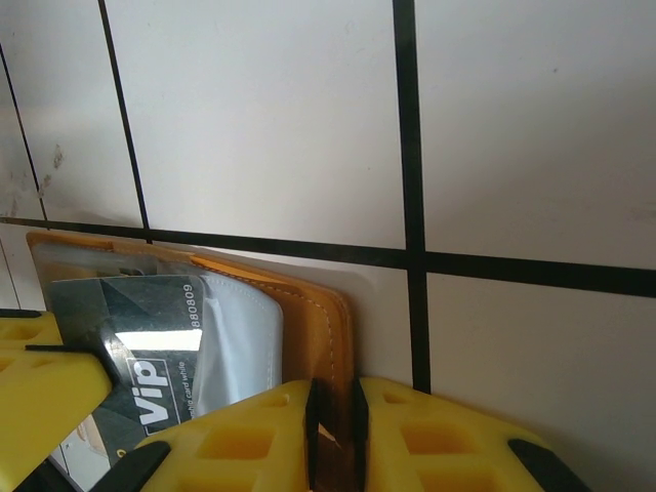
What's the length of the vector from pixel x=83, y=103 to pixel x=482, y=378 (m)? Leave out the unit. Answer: 0.155
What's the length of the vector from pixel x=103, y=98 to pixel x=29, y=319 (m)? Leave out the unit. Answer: 0.084
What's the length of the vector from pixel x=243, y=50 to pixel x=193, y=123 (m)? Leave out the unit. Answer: 0.027
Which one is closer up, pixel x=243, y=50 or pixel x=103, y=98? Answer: pixel x=243, y=50
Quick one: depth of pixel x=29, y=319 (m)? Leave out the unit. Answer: 0.147
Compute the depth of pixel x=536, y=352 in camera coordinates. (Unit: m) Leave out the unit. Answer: 0.066
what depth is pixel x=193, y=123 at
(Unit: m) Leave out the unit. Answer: 0.107
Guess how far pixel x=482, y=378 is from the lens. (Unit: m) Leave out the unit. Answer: 0.073
